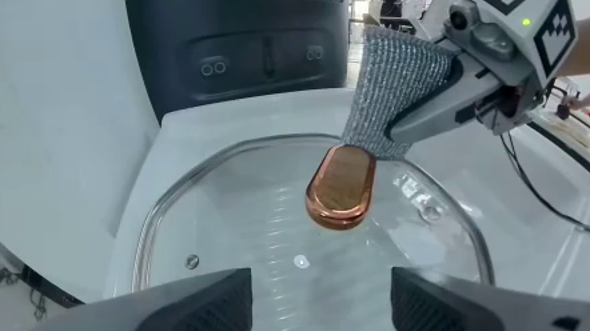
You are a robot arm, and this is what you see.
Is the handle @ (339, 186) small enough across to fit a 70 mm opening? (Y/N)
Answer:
Y
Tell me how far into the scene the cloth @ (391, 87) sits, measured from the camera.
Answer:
155 mm
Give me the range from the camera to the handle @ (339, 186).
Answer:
119 mm
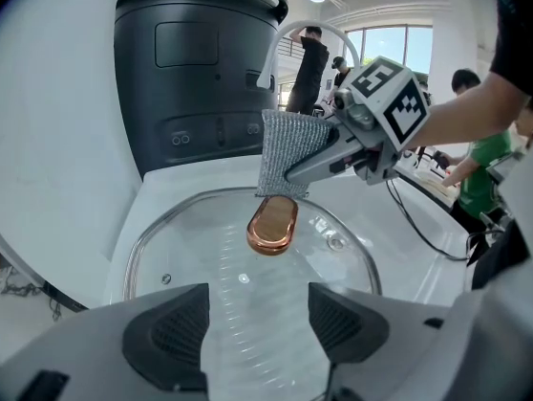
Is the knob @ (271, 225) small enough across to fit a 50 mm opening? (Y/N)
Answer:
Y
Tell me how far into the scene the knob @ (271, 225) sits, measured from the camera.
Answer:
118 mm
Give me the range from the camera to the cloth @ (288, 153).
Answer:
177 mm
